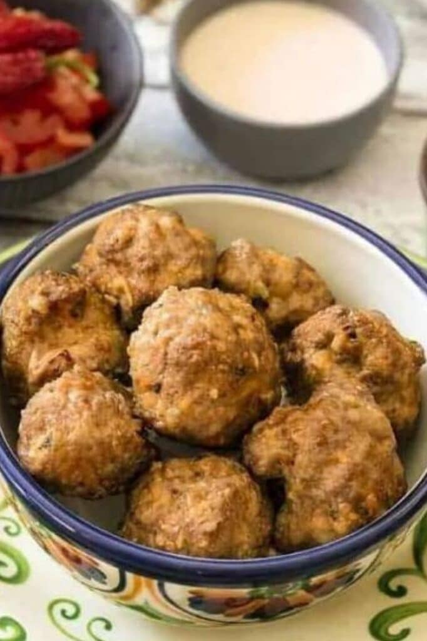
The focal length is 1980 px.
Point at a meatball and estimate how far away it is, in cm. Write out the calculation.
Location: (327, 464)
Endpoints: (307, 546), (349, 378)
Apparent size = √((349 − 307)² + (546 − 378)²) = 173 px
Actual size ≈ 4.8 cm
Depth = focal length × actual size ÷ apparent size = 1980 × 4.8 ÷ 173 = 54.9 cm
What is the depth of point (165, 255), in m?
0.59
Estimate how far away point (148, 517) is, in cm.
54.4
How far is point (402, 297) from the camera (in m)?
0.61
